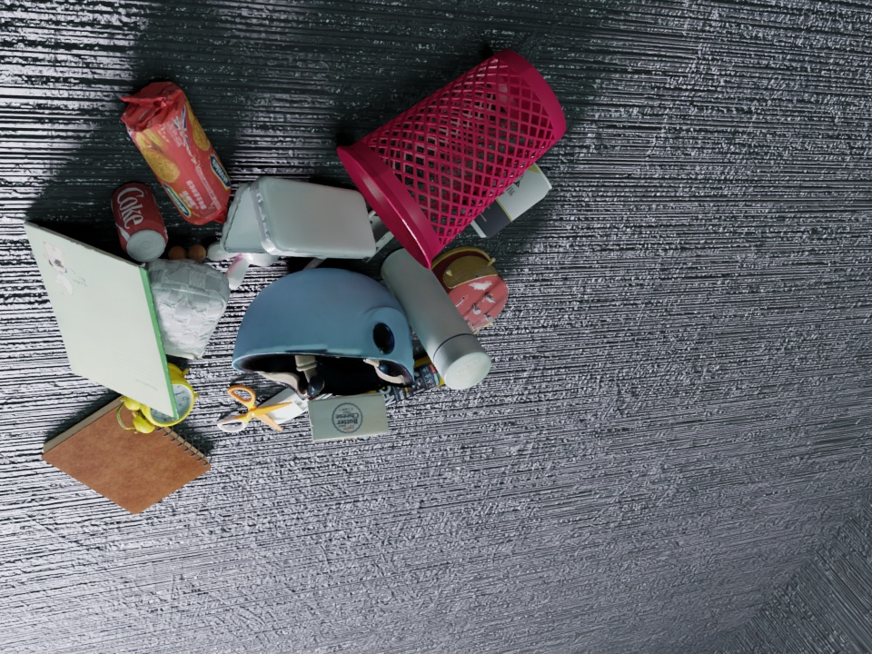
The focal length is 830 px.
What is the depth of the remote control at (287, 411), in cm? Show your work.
Edge pixels: (259, 406), (307, 407)
Physical size across the line of sight: about 7.7 cm
Size in pixels = sqrt((307 - 259)^2 + (407 - 406)^2) = 48 px
Distance = focal length * physical size / size in pixels = 830 * 7.7 / 48 = 133.1 cm
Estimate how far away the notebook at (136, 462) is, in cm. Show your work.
Edge pixels: (42, 455), (209, 468)
Physical size across the line of sight: about 25.8 cm
Size in pixels = sqrt((209 - 42)^2 + (468 - 455)^2) = 168 px
Distance = focal length * physical size / size in pixels = 830 * 25.8 / 168 = 127.5 cm
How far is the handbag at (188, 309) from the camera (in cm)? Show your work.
Edge pixels: (188, 258), (188, 359)
Physical size across the line of sight: about 12.5 cm
Size in pixels = 359 - 258 = 101 px
Distance = focal length * physical size / size in pixels = 830 * 12.5 / 101 = 102.7 cm
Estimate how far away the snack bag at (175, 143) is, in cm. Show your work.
Edge pixels: (146, 85), (219, 222)
Physical size across the line of sight: about 17.4 cm
Size in pixels = sqrt((219 - 146)^2 + (222 - 85)^2) = 155 px
Distance = focal length * physical size / size in pixels = 830 * 17.4 / 155 = 93.2 cm
